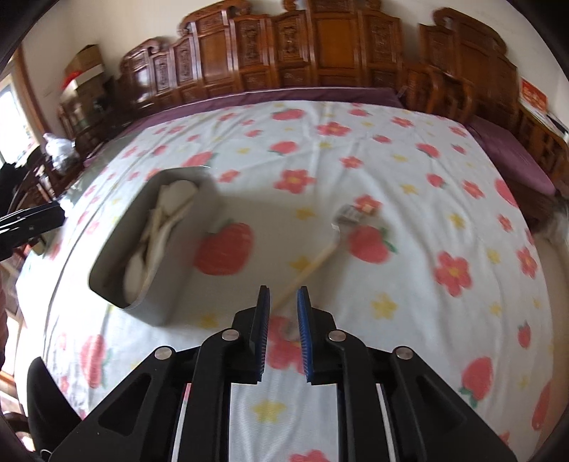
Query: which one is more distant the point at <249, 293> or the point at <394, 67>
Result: point at <394, 67>
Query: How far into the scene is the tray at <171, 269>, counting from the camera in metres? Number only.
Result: 0.206
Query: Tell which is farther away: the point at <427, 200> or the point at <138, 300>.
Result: point at <427, 200>
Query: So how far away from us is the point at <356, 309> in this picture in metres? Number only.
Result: 0.190
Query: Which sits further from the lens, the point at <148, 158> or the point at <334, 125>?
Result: point at <148, 158>
